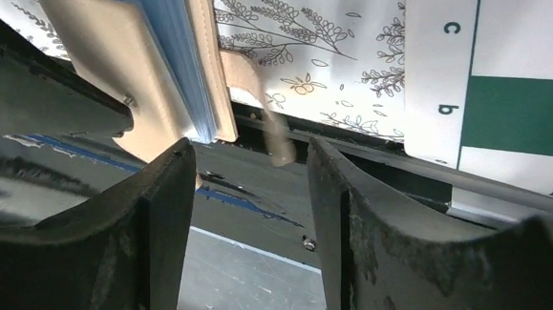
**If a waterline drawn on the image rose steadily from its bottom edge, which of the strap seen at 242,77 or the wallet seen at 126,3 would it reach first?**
the strap

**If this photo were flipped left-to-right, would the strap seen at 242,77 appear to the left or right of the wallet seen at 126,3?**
left

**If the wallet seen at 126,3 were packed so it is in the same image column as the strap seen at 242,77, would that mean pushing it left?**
no

